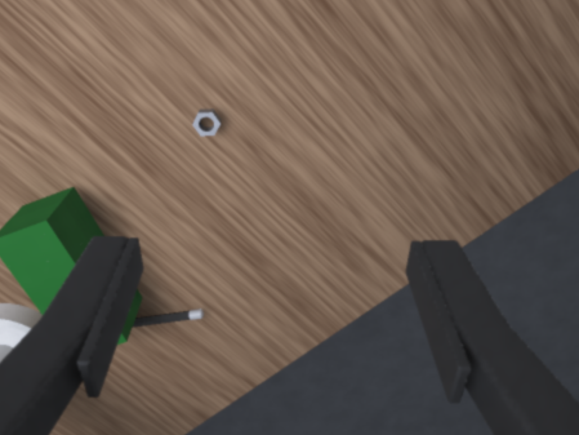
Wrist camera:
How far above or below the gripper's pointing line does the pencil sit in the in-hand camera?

21.7 centimeters down

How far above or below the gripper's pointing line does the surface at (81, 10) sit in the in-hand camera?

1.6 centimeters up

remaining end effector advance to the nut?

Roughly 18.9 centimeters

